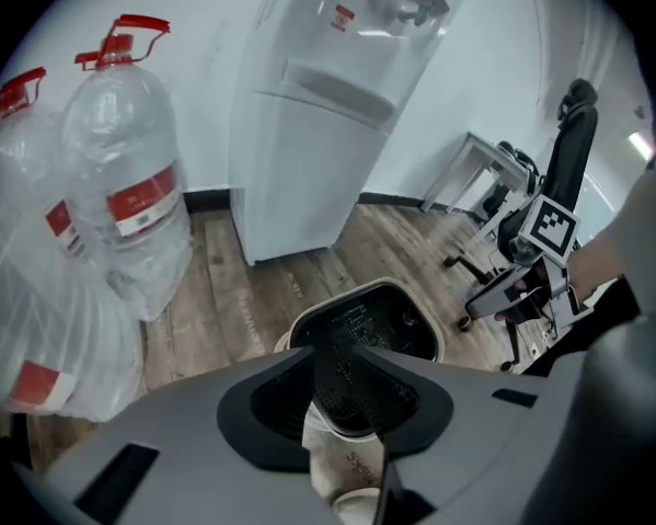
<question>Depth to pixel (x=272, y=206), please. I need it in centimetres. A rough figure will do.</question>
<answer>The camera is 31 centimetres from pixel (x=272, y=206).</answer>
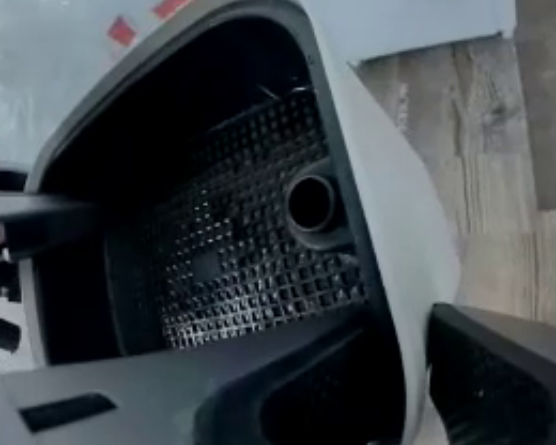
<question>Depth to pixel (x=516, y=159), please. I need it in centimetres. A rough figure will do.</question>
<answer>The camera is 33 centimetres from pixel (x=516, y=159).</answer>
